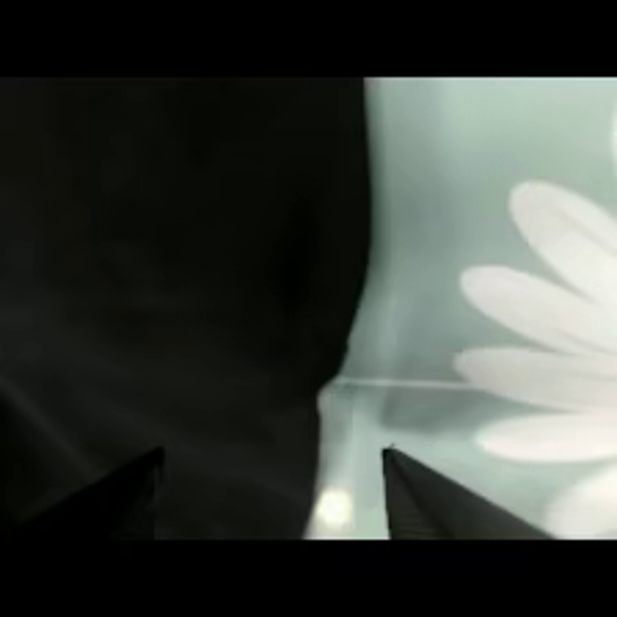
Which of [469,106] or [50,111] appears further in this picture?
[50,111]

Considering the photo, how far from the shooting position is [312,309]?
16.7 cm

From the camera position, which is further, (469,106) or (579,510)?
(579,510)

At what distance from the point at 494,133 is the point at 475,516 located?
3.25 inches

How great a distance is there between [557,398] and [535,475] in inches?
1.13

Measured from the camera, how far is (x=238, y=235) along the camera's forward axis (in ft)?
0.54

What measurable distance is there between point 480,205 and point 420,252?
1.8cm

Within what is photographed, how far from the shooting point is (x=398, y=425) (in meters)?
0.18

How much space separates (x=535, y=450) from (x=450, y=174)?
0.08m

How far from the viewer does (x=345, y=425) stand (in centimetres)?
19.3

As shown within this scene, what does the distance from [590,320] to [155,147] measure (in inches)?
4.31

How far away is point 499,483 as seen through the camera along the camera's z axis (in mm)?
177

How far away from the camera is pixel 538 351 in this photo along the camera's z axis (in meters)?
0.15

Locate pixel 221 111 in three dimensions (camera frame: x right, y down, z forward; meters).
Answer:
(-0.011, -0.054, 0.146)

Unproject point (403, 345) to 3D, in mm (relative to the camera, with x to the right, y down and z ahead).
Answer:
(35, 1, 164)

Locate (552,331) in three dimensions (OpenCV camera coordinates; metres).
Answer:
(0.063, -0.002, 0.141)

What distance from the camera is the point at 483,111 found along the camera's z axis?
0.12m

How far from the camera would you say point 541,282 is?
135mm

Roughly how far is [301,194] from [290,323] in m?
0.04

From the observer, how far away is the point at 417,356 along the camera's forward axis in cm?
16.4
